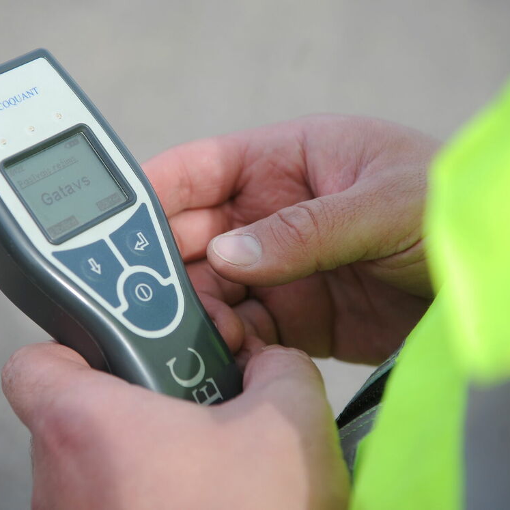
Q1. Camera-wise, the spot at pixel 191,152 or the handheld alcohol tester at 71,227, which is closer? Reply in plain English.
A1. Depth-wise, of the spot at pixel 191,152 and the handheld alcohol tester at 71,227, the nearer is the handheld alcohol tester at 71,227.

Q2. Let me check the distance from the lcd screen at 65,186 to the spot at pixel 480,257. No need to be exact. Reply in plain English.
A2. The spot at pixel 480,257 lies at a distance from the lcd screen at 65,186 of about 0.19 meters.

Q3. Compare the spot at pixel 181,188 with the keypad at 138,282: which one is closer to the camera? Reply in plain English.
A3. Comparing the spot at pixel 181,188 and the keypad at 138,282, the smaller distance from the camera belongs to the keypad at 138,282.

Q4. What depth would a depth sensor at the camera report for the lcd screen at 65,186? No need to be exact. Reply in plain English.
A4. The scene depth at the lcd screen at 65,186 is 0.38 meters.

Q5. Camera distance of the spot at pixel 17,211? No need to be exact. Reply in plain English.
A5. The spot at pixel 17,211 appears at a camera distance of 0.36 meters.

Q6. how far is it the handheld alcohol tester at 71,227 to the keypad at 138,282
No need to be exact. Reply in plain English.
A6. The keypad at 138,282 lies at a distance from the handheld alcohol tester at 71,227 of about 0.03 meters.

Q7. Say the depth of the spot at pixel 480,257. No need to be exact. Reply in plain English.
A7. The spot at pixel 480,257 lies at roughly 0.23 meters from the camera.

